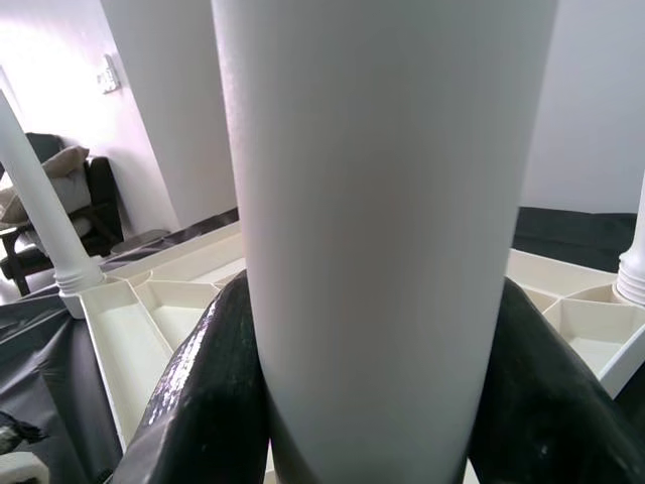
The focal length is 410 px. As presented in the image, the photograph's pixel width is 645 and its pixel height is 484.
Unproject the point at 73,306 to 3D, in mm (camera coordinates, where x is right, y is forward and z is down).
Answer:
(-302, 502, 87)

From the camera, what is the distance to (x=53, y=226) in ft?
1.591

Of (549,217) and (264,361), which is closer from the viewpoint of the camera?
(264,361)

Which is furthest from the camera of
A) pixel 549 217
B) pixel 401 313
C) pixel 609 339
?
pixel 549 217

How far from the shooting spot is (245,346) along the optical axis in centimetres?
6.2

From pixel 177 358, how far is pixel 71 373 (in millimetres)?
427

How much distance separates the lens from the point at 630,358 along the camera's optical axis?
26.4 cm

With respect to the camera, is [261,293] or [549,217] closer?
[261,293]

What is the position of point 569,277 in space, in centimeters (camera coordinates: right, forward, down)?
(21.9, 35.6, 3.8)

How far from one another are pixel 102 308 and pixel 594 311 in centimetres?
50.2

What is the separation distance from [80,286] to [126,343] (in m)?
0.139

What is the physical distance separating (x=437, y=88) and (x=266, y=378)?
1.87 inches

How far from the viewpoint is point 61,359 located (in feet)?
1.418

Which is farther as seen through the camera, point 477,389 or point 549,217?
point 549,217

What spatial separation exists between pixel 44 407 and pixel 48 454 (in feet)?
0.217

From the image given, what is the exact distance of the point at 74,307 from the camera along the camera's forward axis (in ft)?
1.646

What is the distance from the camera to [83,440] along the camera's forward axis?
317 mm

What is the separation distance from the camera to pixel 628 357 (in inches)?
10.35

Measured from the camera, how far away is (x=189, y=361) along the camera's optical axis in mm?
59

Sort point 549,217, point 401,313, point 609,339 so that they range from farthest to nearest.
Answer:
point 549,217 > point 609,339 > point 401,313

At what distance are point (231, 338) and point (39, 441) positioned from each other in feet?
1.194

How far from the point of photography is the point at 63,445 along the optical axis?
31.6 centimetres

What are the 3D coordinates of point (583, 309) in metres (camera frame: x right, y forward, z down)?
(0.197, 0.305, 0.056)
